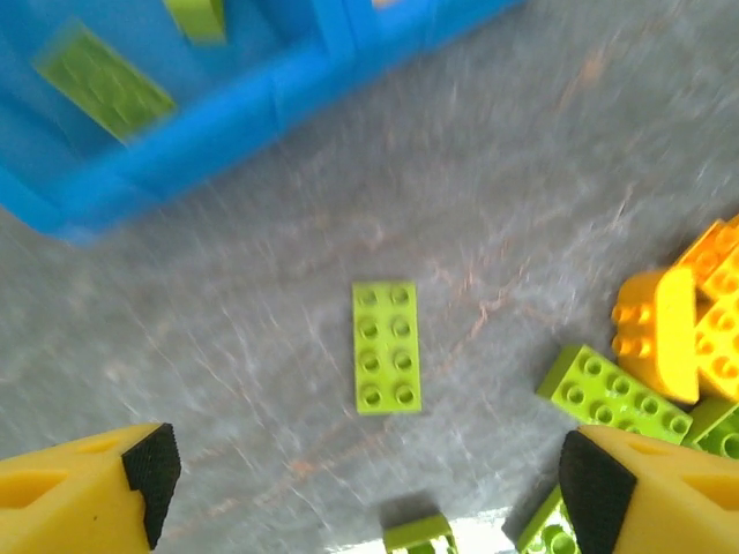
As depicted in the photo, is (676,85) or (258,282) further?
(676,85)

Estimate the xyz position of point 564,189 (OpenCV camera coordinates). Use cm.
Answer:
(11.0, -4.8, 24.8)

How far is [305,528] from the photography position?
22.2 cm

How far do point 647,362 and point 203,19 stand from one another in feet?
0.906

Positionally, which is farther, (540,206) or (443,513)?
(540,206)

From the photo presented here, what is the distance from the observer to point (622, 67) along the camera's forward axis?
0.847 ft

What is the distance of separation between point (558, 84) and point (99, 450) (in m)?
0.275

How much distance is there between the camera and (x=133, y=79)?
0.222 meters

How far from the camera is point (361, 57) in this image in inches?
7.99

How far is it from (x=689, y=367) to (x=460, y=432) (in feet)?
0.360

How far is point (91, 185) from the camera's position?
0.600 ft

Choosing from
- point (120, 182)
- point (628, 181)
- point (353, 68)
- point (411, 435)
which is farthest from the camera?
point (628, 181)

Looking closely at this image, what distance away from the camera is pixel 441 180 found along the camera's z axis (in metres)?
0.246

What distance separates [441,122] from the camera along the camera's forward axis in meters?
0.250

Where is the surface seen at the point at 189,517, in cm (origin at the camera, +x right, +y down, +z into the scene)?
(-8.5, 11.8, 22.1)

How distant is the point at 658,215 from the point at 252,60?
239 mm

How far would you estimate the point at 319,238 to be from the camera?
0.240 meters
